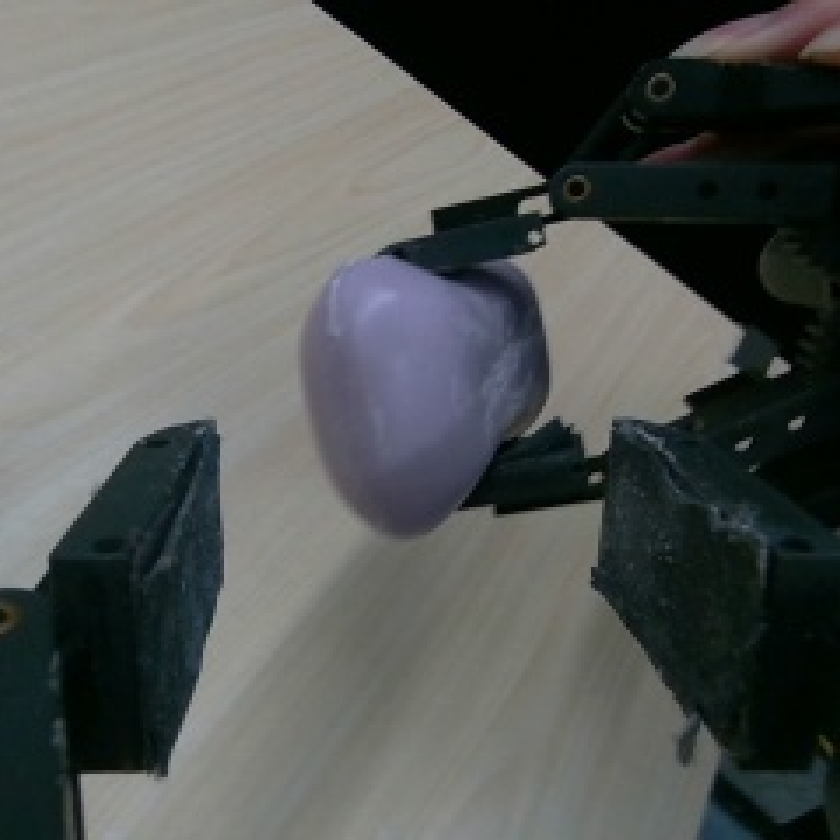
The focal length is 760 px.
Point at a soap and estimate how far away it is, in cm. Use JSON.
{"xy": [418, 383], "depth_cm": 13.4}
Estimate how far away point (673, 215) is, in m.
0.144
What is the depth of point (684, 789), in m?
0.250
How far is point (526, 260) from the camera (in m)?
0.391
